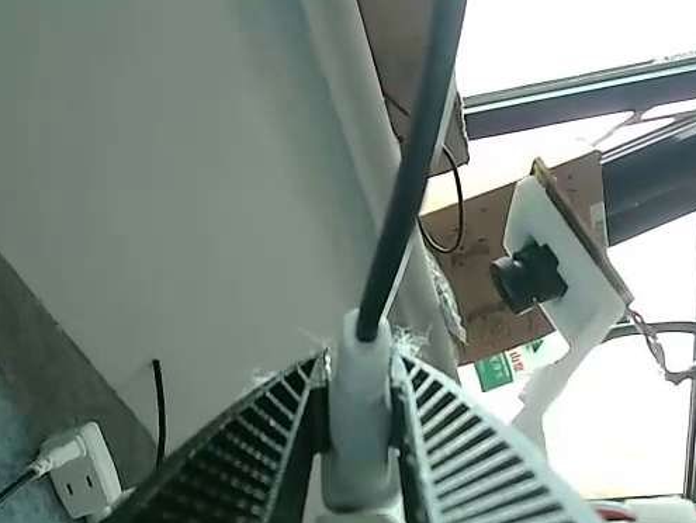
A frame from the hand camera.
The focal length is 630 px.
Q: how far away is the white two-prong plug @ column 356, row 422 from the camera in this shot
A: Looks like 11.9 centimetres.
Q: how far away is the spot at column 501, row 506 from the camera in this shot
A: Looks like 8.4 centimetres.
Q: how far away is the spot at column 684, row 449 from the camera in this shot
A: Looks like 134.2 centimetres.
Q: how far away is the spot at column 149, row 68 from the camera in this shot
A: Looks like 38.7 centimetres.
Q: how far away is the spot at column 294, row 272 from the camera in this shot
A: Looks like 49.5 centimetres.
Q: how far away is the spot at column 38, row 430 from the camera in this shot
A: Looks like 40.1 centimetres.
